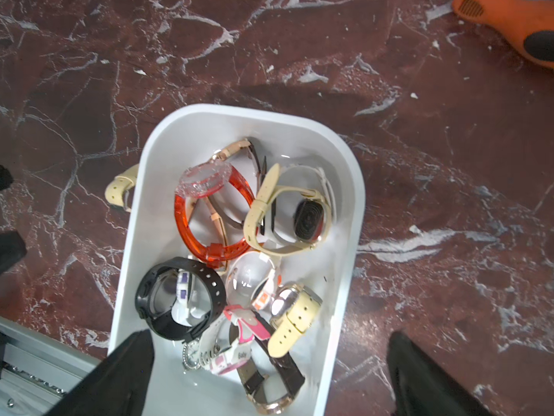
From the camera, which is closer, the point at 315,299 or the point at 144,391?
the point at 144,391

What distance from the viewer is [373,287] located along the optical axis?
0.225m

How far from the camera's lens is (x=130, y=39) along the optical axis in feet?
0.875

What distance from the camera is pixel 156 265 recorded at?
0.216 m

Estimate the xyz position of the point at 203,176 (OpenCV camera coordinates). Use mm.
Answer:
(-52, -21, 180)

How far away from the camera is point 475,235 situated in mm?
209

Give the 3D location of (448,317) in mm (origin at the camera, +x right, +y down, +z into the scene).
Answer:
(132, 78, 214)

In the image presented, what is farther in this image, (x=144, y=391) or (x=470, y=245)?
(x=470, y=245)

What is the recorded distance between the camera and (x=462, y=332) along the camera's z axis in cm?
21.3

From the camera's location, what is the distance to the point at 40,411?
0.982 feet

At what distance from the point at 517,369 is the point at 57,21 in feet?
1.783

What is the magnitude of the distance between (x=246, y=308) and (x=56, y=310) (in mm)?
245

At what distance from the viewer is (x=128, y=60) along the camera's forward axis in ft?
0.879

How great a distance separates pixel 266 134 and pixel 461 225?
6.47 inches

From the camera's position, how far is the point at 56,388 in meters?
0.305

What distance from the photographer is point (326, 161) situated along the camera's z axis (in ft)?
0.681

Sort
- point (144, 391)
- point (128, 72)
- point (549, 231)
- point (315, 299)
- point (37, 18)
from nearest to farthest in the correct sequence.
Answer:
point (144, 391)
point (315, 299)
point (549, 231)
point (128, 72)
point (37, 18)

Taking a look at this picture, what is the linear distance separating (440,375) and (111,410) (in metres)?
0.092

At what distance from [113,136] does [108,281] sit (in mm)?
147

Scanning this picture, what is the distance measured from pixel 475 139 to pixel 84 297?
40.4cm

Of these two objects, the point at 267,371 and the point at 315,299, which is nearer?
the point at 315,299

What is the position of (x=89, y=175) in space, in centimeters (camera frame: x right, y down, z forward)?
(-21.1, -3.4, 28.3)

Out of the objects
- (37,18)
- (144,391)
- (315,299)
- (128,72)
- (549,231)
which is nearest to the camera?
(144,391)
